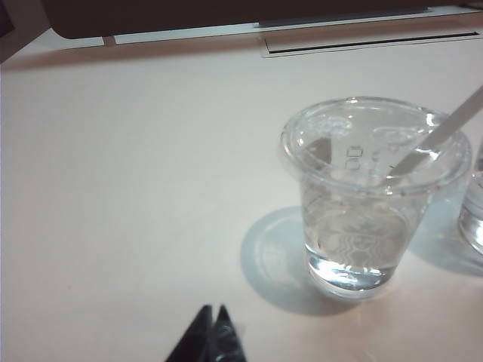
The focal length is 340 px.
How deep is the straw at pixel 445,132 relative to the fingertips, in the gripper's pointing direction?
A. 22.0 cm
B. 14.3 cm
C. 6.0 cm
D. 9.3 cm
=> D.
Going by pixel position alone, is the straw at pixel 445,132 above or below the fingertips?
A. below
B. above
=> B.
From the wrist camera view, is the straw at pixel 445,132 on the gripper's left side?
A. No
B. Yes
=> A.
